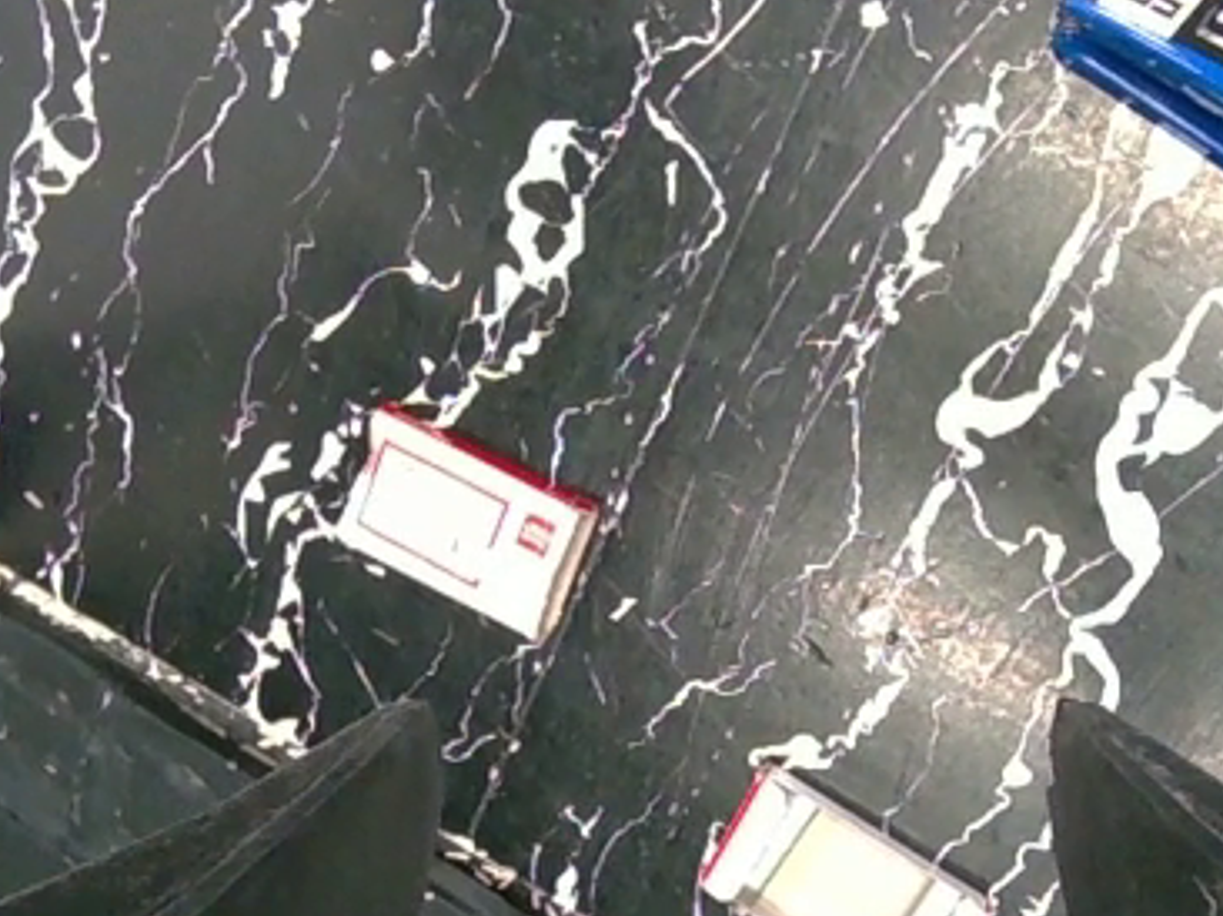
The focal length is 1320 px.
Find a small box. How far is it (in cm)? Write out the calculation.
Position in the image: (442, 513)
Edges: (361, 475), (575, 576)
Size in the image = sqrt((575 - 361)**2 + (576 - 475)**2) = 237 px
Physical size ~ 6.7 cm
Distance from the camera = focal length * physical size / size in the image = 1320 * 6.7 / 237 = 37.3 cm
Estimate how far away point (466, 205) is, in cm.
35.7
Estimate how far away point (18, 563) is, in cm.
42.0
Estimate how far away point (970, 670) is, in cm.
33.9
